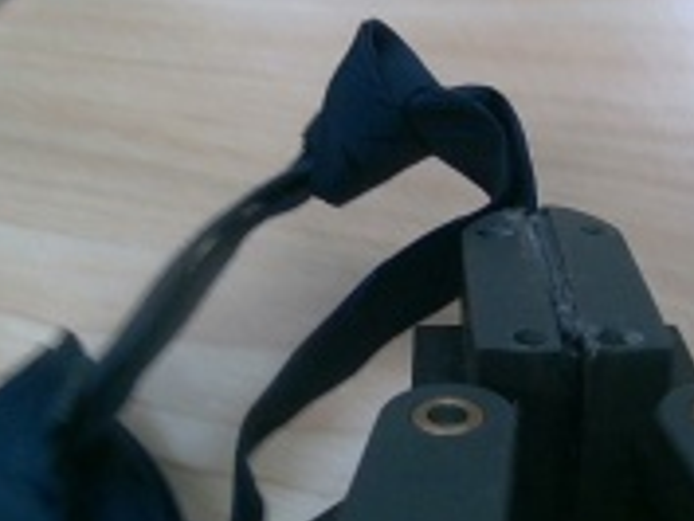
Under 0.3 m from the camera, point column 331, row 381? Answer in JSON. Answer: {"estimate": true}
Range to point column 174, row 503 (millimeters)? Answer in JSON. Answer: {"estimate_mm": 127}
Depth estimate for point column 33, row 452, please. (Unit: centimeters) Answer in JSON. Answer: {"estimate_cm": 13.0}
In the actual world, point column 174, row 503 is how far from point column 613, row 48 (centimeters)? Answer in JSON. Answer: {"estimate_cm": 12.3}
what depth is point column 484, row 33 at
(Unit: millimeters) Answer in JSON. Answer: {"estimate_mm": 185}
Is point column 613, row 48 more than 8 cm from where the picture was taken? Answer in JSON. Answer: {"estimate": true}
